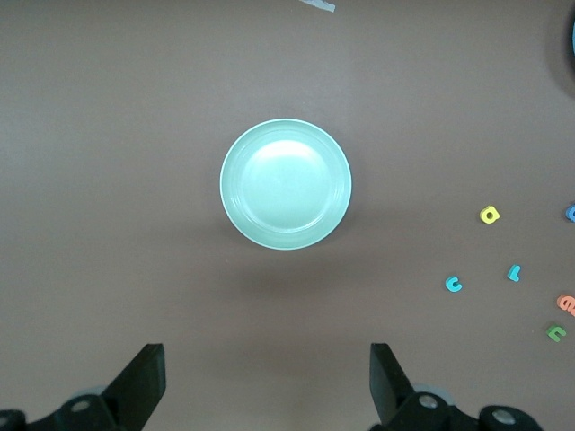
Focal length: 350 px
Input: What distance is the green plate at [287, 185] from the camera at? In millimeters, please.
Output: 541 mm.
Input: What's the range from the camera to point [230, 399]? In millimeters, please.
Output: 618 mm.
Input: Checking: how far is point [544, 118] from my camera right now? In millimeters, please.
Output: 526 mm.
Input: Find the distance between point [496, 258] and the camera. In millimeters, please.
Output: 567 mm.
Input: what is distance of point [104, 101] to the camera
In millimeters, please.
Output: 528 mm.
